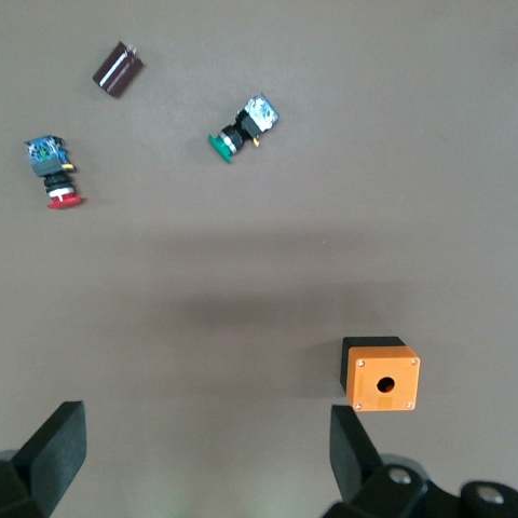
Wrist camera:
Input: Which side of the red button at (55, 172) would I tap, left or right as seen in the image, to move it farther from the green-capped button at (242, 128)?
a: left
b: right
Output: b: right
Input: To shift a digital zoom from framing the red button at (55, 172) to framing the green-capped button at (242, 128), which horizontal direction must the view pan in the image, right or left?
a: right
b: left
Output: a: right
